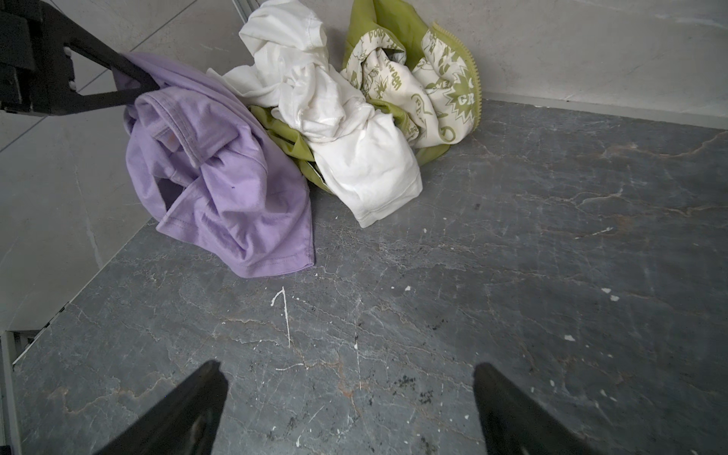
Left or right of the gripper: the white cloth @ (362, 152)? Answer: Measured against the claw, the white cloth @ (362, 152) lies right.
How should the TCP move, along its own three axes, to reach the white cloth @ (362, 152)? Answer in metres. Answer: The hand-frame displacement from the fingertips to the white cloth @ (362, 152) is 0.016 m right, 0.029 m up and 0.218 m forward.
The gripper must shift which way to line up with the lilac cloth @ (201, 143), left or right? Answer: In the photo, the lilac cloth @ (201, 143) is found to the left of the gripper.
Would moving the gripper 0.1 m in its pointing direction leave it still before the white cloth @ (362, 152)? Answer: yes
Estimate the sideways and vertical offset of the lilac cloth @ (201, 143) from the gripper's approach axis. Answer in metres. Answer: The alignment correction needed for the lilac cloth @ (201, 143) in the gripper's own frame is 0.136 m left and 0.045 m up.
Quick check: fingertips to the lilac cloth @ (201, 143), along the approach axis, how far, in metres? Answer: In the pointing direction, the distance still to close between the jaws and the lilac cloth @ (201, 143) is 0.185 m.
